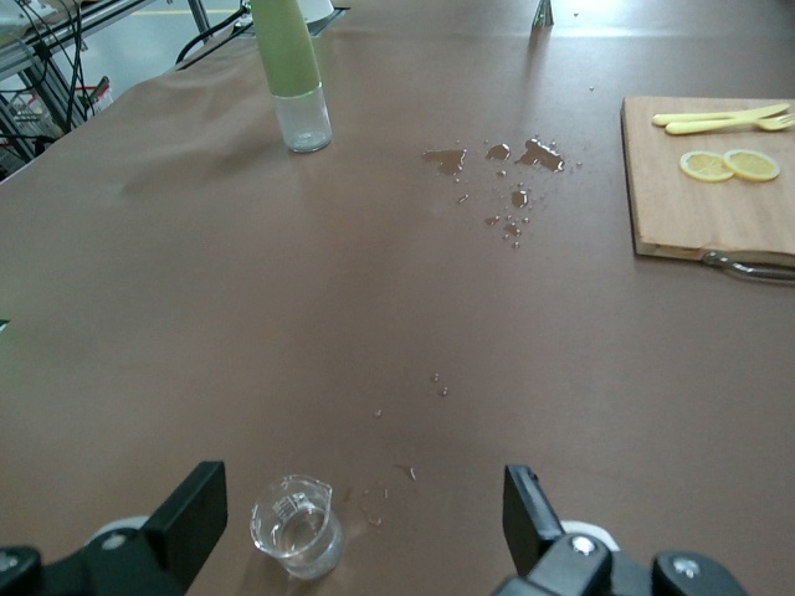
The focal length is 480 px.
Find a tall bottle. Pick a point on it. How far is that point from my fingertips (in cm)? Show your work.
Where the fingertips would meet: at (369, 475), depth: about 16.4 cm
Tall bottle: at (282, 36), depth: about 59.2 cm
Forward = object depth - fingertip depth = 59.2 - 16.4 = 42.8 cm
Right of the fingertips: about -13.6 cm
Down from the fingertips: about -38.7 cm
Distance = sqrt(forward^2 + right^2 + down^2) = sqrt(42.8^2 + (-13.6)^2 + (-38.7)^2) = 59.3 cm
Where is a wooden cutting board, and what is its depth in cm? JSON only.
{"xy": [686, 217], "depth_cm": 49.6}
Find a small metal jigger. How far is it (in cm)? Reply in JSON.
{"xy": [542, 19], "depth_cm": 95.7}
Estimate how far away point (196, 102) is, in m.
0.844
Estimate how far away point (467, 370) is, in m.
0.415
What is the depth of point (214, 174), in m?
0.680
